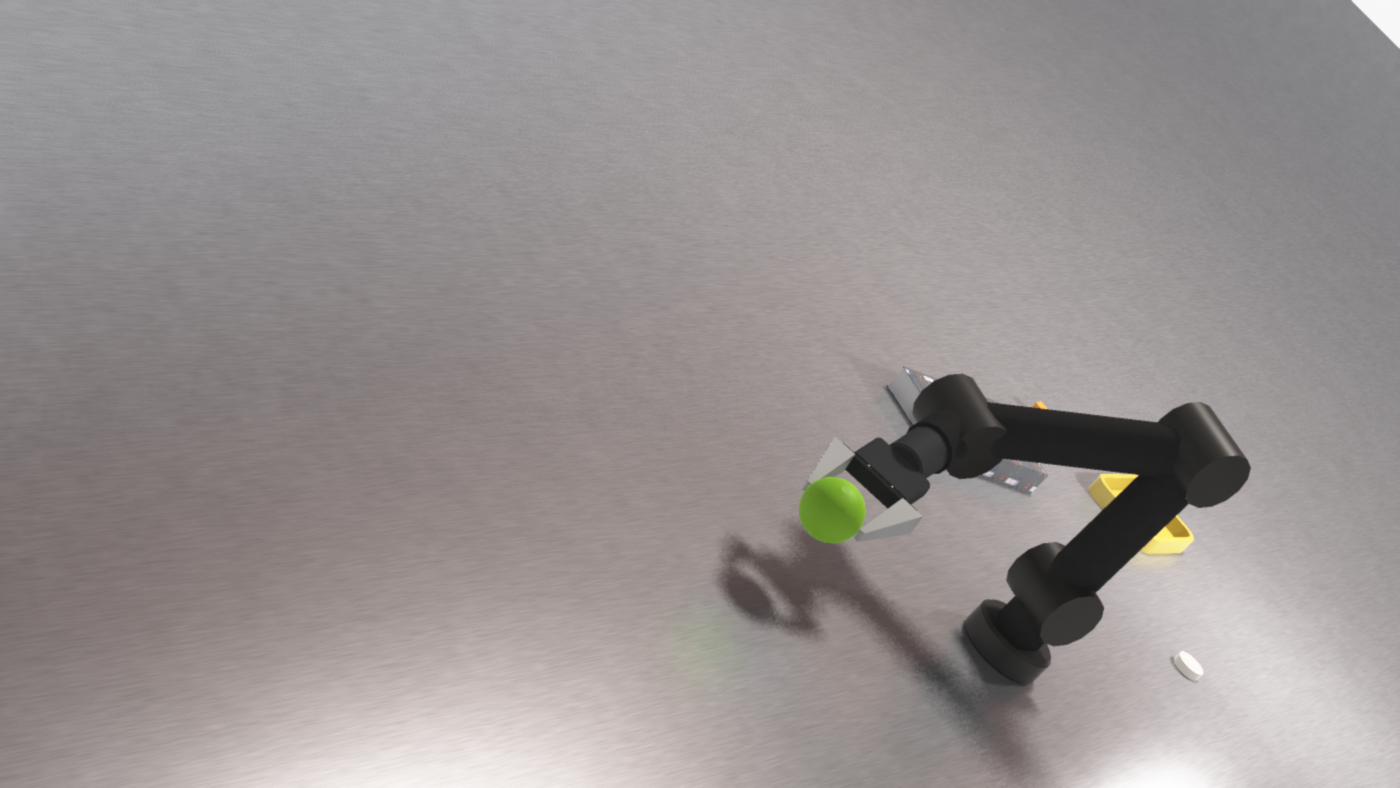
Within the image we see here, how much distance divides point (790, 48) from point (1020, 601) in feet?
4.794

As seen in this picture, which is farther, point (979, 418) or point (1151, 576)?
point (1151, 576)

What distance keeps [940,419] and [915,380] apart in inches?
20.97

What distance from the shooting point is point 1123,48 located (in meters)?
6.394

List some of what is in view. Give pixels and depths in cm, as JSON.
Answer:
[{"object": "cap", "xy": [1188, 666], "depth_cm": 407.2}]

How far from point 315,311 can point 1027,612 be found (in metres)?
0.928

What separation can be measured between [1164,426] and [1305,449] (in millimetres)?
1622

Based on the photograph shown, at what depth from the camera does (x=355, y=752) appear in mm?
2681

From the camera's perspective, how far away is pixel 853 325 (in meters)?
4.217

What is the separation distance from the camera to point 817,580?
354.8cm

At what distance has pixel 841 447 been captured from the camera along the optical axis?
3.497m

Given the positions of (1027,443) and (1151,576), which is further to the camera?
(1151,576)

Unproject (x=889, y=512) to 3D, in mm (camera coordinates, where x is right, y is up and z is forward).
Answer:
(198, -124, 3459)

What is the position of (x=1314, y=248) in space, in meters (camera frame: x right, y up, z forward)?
(1.154, 0.273, 6.217)

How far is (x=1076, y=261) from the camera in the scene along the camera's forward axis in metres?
5.100

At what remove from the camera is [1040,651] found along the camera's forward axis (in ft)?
12.208

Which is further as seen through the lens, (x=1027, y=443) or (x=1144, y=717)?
(x=1144, y=717)

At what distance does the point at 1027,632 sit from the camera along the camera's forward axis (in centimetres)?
368.8
